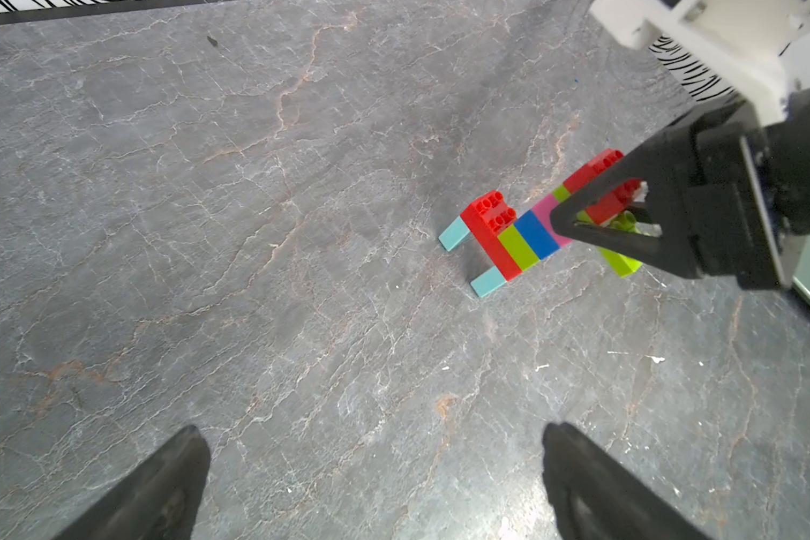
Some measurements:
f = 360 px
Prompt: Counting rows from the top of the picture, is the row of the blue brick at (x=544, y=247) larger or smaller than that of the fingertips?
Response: smaller

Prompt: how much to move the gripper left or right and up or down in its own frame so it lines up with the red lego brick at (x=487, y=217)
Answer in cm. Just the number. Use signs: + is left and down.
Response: [-9.0, 3.1]

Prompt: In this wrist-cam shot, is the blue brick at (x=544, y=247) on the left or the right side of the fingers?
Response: right

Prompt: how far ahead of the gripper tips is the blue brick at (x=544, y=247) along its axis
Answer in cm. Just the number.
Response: 16.0

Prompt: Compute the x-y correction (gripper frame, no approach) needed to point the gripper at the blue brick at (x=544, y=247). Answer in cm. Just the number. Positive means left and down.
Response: [-11.9, 3.4]

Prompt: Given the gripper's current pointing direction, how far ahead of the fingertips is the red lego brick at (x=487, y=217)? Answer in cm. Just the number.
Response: 20.1

